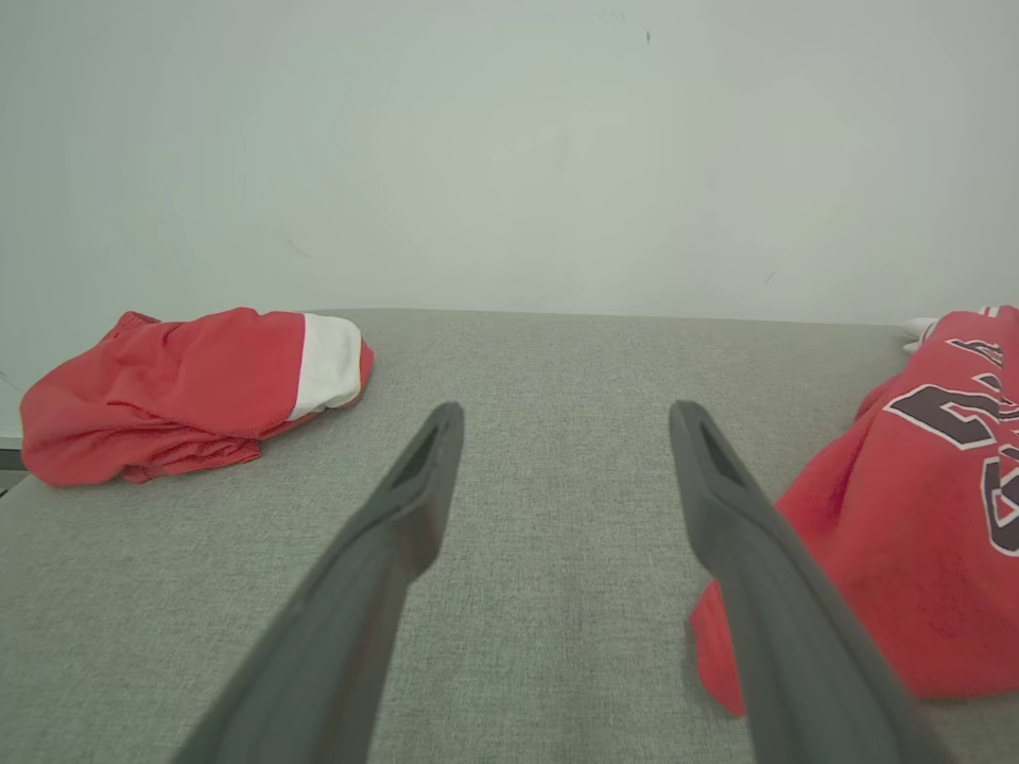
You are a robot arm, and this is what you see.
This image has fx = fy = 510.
Actual length of the bunched cloth, please.
(1) 16.1 inches
(2) 7.8 inches
Answer:
(2)
In the actual world, the garment is how far from the bunched cloth?
(1) 11.5 inches
(2) 16.3 inches
Answer:
(2)
